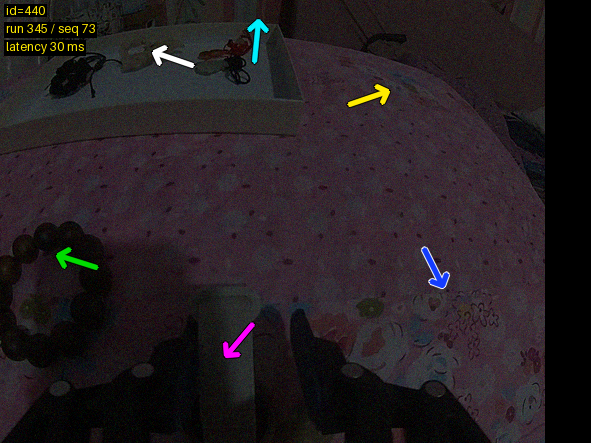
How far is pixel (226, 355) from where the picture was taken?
0.095 m
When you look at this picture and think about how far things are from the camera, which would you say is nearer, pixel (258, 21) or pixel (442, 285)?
Pixel (442, 285)
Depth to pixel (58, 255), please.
0.145 m
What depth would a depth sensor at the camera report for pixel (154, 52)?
0.285 m
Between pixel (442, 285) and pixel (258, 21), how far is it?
1.263 m
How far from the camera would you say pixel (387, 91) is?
0.294 m
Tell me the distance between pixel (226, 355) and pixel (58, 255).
0.133 m
